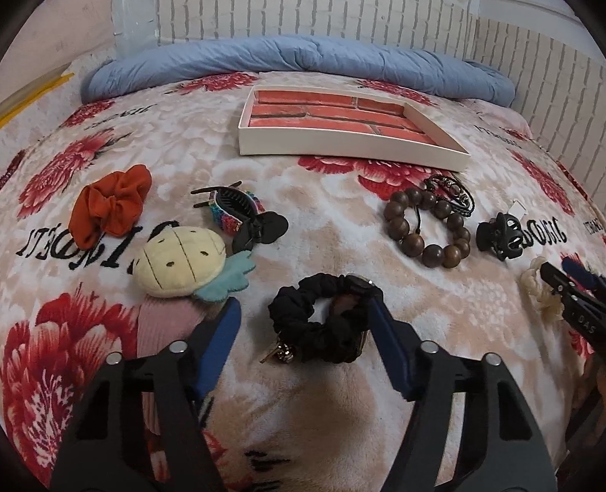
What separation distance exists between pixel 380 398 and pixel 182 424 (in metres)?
0.11

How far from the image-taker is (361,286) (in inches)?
5.34

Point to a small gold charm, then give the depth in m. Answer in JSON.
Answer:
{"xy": [282, 352], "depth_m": 0.114}

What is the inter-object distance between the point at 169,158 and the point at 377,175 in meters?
0.25

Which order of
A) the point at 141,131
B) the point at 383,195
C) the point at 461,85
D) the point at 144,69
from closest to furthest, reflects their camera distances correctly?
the point at 383,195 → the point at 141,131 → the point at 144,69 → the point at 461,85

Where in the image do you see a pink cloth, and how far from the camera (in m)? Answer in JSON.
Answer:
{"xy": [165, 327], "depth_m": 0.106}

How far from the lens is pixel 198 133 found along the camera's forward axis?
28.8 cm

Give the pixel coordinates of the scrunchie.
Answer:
(322,317)

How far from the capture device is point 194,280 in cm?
11.5

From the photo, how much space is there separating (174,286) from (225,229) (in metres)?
0.07

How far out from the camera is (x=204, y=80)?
56.0 cm

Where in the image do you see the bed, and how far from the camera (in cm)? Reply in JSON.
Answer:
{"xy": [341, 235], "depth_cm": 18.9}

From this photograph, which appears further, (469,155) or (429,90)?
(429,90)

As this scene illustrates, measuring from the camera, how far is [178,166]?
0.23 m

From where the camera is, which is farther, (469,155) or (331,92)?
(331,92)

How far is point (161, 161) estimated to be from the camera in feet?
0.80

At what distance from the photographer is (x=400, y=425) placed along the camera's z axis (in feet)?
0.31

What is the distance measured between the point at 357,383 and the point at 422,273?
0.10 m

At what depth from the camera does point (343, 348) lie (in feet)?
0.37

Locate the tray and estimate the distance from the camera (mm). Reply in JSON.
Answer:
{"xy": [341, 145], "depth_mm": 259}

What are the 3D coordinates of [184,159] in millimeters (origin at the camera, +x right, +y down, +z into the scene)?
(-140, -102, 243)

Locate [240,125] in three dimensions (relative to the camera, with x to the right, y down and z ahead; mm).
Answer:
(-70, -137, 237)
